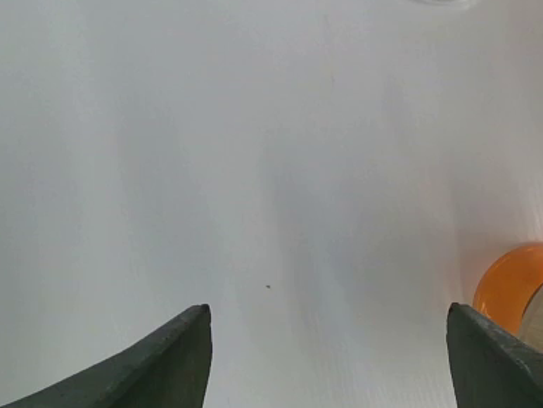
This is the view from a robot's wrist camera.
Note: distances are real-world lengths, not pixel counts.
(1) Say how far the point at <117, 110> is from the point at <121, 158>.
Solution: Taking depth into account, the point at <117, 110> and the point at <121, 158> are 1.2 inches apart.
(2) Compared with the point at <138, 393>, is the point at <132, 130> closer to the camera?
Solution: nope
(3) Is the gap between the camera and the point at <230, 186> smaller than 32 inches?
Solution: yep
